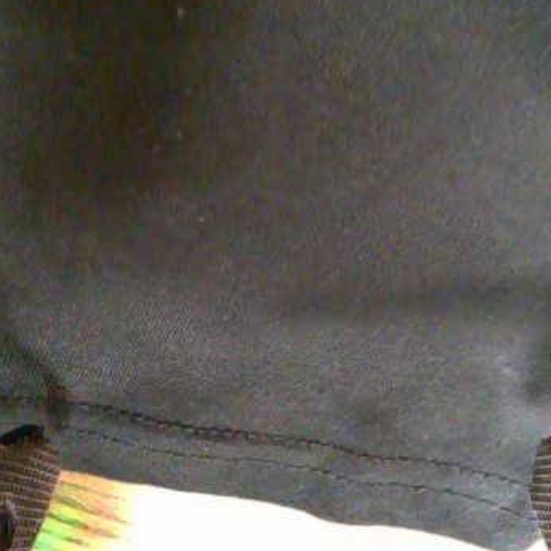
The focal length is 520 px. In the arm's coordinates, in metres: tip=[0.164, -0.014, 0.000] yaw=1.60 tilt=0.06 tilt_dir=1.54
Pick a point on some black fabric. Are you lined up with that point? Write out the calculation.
Black fabric: at (319, 236)
Going straight down, the gripper lands at: (286, 405)
Error right in the image ≈ 0.006 m
Error up in the image ≈ 0.038 m
Image right, in the arm's axes = (cos(yaw), sin(yaw)) = (cos(1.60), sin(1.60)) = (-0.029, 1.000)
Image up, in the arm's axes = (-sin(yaw), cos(yaw)) = (-1.000, -0.029)
Move = error right · image right + error up · image up = 0.006 · (-0.029, 1.000) + 0.038 · (-1.000, -0.029) = (-0.038, 0.005) m
Goal = tip + move = (0.164, -0.014) + (-0.038, 0.005) = (0.126, -0.009) m
Length of the move = √((-0.038)² + 0.005²) = 0.038 m
Lined up (within 0.02 m)? 0.038 ≥ 0.02, so no
